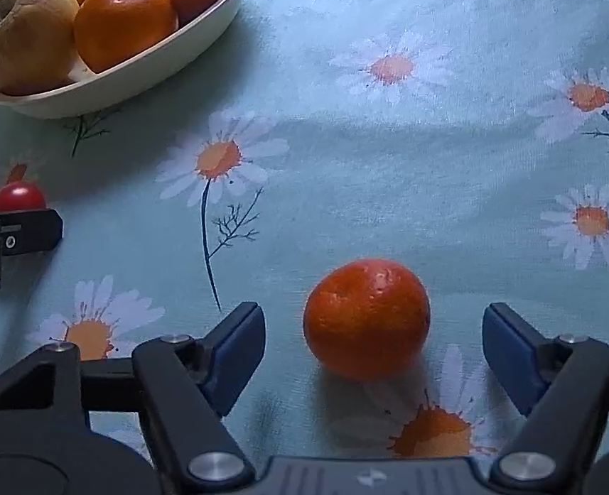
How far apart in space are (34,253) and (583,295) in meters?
0.239

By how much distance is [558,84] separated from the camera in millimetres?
226

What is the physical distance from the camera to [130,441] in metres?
0.157

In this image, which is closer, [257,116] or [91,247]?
[91,247]

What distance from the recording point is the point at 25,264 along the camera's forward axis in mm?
233

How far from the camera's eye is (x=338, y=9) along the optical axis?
298 millimetres

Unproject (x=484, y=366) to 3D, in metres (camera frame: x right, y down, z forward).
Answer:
(0.057, 0.040, 0.162)

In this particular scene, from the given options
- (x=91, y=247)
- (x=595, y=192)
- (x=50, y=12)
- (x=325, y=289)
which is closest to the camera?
(x=325, y=289)

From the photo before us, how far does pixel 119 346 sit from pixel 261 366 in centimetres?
6.0

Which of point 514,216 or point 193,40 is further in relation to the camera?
point 193,40

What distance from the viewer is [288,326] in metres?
0.187

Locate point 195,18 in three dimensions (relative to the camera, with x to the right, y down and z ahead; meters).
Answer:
(-0.064, -0.127, 0.274)

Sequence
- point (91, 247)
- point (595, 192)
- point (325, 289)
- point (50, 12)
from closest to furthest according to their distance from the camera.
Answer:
point (325, 289)
point (595, 192)
point (91, 247)
point (50, 12)

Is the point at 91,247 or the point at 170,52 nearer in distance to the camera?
the point at 91,247

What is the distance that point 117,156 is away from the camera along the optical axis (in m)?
0.261

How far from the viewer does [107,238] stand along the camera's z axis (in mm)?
230

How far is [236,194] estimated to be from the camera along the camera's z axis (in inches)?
8.99

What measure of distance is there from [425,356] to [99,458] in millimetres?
127

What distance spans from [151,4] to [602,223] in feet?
0.805

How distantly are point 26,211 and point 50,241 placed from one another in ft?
0.062

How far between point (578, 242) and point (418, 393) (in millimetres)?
82

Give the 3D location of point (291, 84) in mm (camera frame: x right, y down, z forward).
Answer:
(-7, -83, 264)

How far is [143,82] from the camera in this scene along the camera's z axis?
0.264 metres
